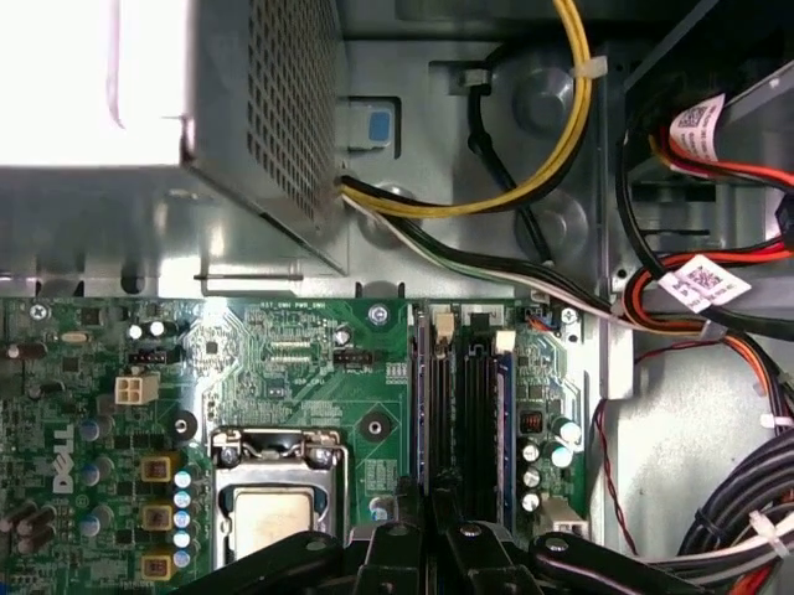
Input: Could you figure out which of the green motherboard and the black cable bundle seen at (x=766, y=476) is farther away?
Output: green motherboard
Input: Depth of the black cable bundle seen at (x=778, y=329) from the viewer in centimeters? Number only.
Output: 12.5
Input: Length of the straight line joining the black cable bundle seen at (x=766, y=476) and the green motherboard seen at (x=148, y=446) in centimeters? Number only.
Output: 20.8
